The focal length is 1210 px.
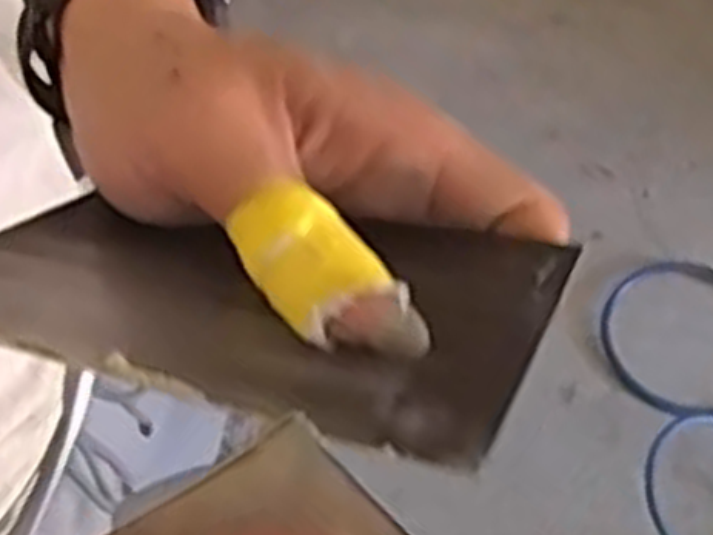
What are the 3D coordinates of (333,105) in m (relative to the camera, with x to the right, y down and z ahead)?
(-0.005, -0.037, 0.278)

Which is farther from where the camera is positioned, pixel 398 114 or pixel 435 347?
pixel 398 114

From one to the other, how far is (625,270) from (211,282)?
1330 millimetres

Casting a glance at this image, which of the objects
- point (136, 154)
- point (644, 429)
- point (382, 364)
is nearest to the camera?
point (382, 364)

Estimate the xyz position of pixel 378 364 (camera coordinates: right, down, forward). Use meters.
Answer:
(0.004, 0.020, 0.248)

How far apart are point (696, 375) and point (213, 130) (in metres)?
1.31

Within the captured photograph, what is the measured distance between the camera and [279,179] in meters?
0.26

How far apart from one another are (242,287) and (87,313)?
3.4 centimetres

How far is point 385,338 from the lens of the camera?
251 millimetres

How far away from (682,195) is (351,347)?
4.740 feet

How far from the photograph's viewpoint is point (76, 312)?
0.26 m

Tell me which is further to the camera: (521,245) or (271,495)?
(521,245)

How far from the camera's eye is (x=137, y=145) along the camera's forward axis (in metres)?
0.27

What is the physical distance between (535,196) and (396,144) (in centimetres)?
3.5

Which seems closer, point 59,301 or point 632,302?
point 59,301

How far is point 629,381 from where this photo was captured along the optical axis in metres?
1.48

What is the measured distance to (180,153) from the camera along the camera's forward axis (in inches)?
10.50

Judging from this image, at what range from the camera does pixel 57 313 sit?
0.26 m

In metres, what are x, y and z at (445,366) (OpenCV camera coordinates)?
(0.018, 0.020, 0.247)

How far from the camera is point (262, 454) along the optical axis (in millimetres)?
243

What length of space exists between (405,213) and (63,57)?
113 mm

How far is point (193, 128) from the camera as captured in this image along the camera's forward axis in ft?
0.87

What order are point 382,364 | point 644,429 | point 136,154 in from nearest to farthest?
point 382,364, point 136,154, point 644,429
